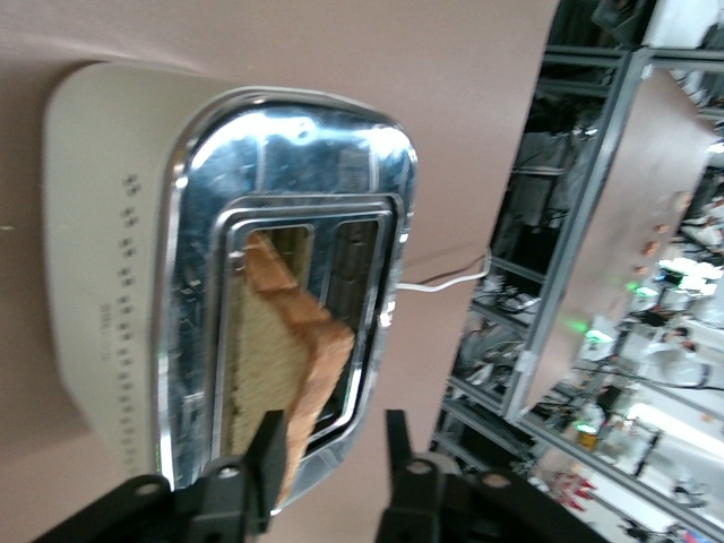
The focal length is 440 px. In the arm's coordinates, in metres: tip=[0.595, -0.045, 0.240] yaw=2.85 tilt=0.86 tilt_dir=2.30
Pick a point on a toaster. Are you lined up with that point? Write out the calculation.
Toaster: at (170, 164)
Going straight down, the gripper lands at: (309, 410)
Gap right in the image: about -0.013 m
Gap up in the image: about 0.091 m
Image right, in the arm's axes = (cos(yaw), sin(yaw)) = (cos(2.85), sin(2.85)) = (-0.958, 0.287)
Image up, in the arm's axes = (-sin(yaw), cos(yaw)) = (-0.287, -0.958)
Move = gap right * image right + gap up * image up = -0.013 * (-0.958, 0.287) + 0.091 * (-0.287, -0.958) = (-0.014, -0.091) m
Target = tip + move = (0.595, -0.045) + (-0.014, -0.091) = (0.581, -0.136) m
Distance to move = sqrt((-0.014)^2 + (-0.091)^2) = 0.092 m
Lined up (within 0.02 m)? 0.092 >= 0.02, so no
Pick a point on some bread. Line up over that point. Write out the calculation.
Bread: at (290, 350)
Going straight down, the gripper lands at: (309, 410)
Gap right in the image: about 0.001 m
Gap up in the image: about 0.025 m
Image right, in the arm's axes = (cos(yaw), sin(yaw)) = (cos(2.85), sin(2.85)) = (-0.958, 0.287)
Image up, in the arm's axes = (-sin(yaw), cos(yaw)) = (-0.287, -0.958)
Move = gap right * image right + gap up * image up = 0.001 * (-0.958, 0.287) + 0.025 * (-0.287, -0.958) = (-0.008, -0.024) m
Target = tip + move = (0.595, -0.045) + (-0.008, -0.024) = (0.587, -0.069) m
Distance to move = sqrt((-0.008)^2 + (-0.024)^2) = 0.025 m
Lined up already (within 0.02 m)? 0.025 >= 0.02, so no
